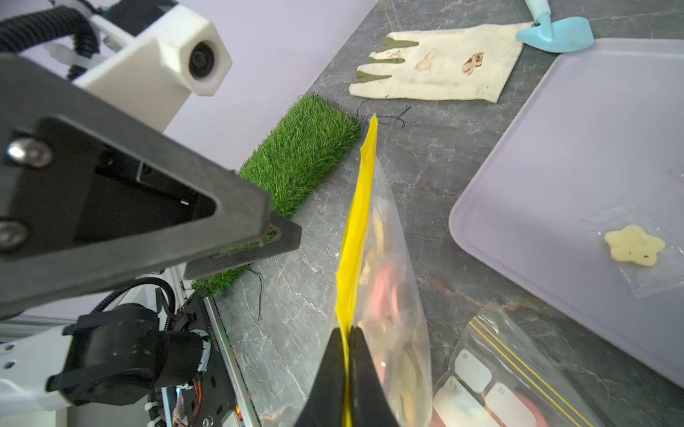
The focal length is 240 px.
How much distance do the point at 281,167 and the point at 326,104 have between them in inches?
5.32

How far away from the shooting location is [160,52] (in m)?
0.10

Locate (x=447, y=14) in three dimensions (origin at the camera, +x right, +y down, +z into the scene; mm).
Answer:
(183, -315, 419)

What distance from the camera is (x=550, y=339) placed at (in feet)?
0.64

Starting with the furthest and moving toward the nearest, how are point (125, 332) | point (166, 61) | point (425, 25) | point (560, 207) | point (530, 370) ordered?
1. point (425, 25)
2. point (125, 332)
3. point (560, 207)
4. point (530, 370)
5. point (166, 61)

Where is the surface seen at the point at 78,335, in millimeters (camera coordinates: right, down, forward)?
(-283, 128, 256)

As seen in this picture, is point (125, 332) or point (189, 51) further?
point (125, 332)

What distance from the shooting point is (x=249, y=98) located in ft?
1.67

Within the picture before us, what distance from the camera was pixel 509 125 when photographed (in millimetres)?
283

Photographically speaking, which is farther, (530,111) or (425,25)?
(425,25)

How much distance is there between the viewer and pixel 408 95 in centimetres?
37.1

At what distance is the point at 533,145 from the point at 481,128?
61mm

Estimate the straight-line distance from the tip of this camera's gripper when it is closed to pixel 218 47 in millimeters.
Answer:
134

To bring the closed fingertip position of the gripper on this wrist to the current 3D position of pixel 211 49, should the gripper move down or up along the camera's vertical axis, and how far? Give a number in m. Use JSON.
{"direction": "up", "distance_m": 0.118}

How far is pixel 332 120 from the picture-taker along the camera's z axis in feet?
1.29

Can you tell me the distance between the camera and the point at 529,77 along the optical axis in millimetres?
295

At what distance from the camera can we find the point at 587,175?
0.736 feet

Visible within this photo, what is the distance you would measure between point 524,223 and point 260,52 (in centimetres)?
52.5

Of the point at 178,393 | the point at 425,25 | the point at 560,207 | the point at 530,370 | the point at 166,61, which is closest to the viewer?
the point at 166,61

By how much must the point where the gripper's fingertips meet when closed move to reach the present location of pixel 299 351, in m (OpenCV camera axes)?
(-0.054, 0.113, 0.197)

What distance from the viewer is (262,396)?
0.955 ft

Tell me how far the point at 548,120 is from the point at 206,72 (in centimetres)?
32.6

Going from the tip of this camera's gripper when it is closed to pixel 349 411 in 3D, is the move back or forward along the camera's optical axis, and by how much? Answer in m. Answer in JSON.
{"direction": "back", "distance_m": 0.029}

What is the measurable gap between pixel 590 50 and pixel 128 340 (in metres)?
0.60

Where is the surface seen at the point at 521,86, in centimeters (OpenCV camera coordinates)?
(22.0, -14.0, 29.6)

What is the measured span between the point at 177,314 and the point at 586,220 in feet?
1.82
